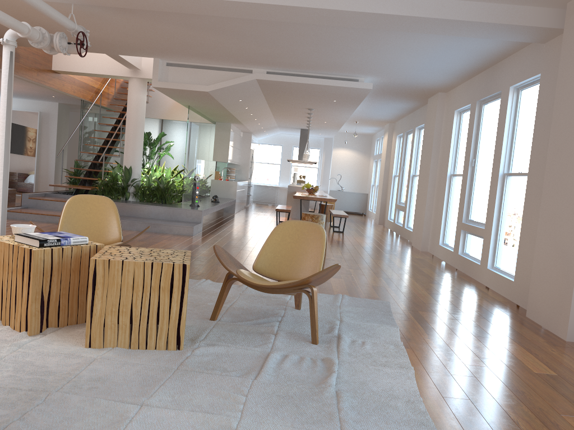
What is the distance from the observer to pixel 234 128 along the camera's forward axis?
43.0ft

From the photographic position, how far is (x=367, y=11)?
4521 mm

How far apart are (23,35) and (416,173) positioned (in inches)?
306

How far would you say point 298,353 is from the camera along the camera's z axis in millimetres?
3023

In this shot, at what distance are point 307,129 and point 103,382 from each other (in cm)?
1299

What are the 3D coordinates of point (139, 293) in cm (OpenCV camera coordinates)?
(-84, 45, 284)

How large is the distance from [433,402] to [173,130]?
11.8m

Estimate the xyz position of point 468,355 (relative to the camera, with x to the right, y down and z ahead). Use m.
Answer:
(1.21, 0.94, 3.32)

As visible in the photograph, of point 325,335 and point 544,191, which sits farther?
point 544,191

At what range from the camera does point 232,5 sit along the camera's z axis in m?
4.69

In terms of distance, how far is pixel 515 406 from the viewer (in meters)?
2.57

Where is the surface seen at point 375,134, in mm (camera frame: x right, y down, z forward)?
(2900, -2661, 16329)

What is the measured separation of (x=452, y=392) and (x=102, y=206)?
11.2ft

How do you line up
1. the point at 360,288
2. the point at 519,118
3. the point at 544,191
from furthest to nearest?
1. the point at 519,118
2. the point at 360,288
3. the point at 544,191

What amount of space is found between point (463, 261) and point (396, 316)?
2978 millimetres

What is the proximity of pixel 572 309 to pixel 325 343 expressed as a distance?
2033mm

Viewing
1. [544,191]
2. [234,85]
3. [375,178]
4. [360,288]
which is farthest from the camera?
[375,178]

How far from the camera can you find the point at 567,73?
4219mm

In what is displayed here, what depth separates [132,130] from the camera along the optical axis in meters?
8.94

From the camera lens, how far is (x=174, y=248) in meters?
6.47

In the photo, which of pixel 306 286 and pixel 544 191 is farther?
pixel 544 191

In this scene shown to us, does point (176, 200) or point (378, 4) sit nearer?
point (378, 4)

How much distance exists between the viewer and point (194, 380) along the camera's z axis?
2.52 meters
